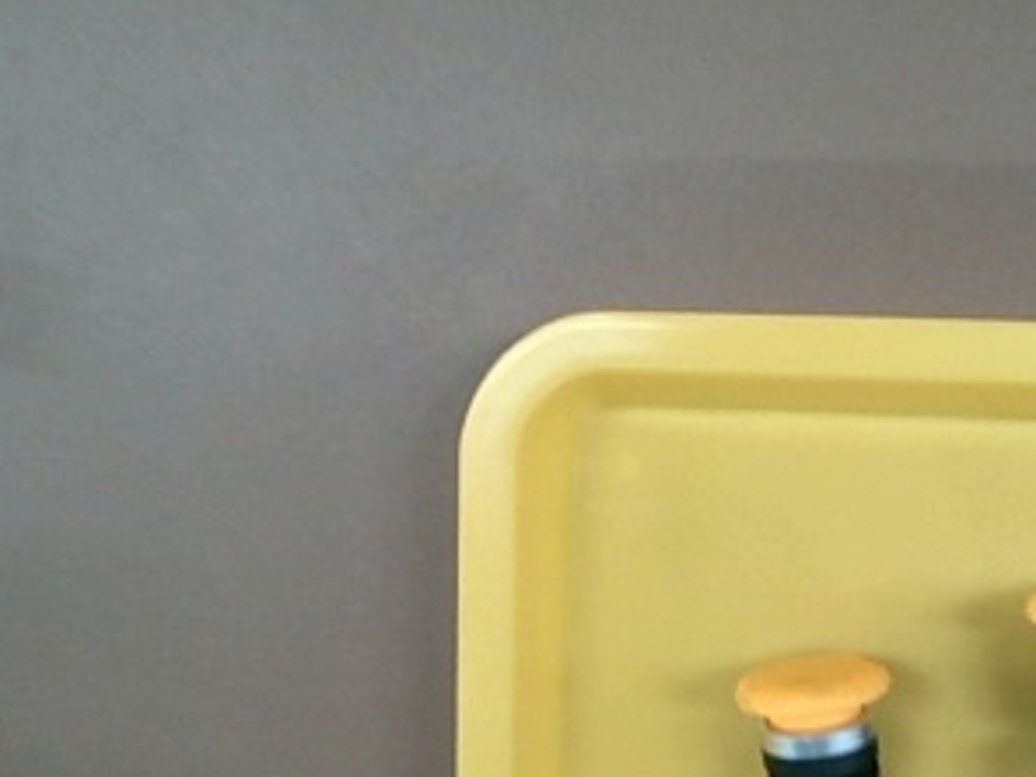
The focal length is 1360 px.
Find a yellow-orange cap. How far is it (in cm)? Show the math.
Position in the image: (803, 691)
Edges: (740, 703), (886, 683)
Size in the image = sqrt((886 - 740)**2 + (703 - 683)**2) = 147 px
Actual size ~ 3.7 cm
Depth = focal length * actual size / size in the image = 1360 * 3.7 / 147 = 34.2 cm
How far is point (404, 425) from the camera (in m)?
0.363
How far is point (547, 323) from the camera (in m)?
0.355
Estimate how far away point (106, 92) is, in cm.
36.0
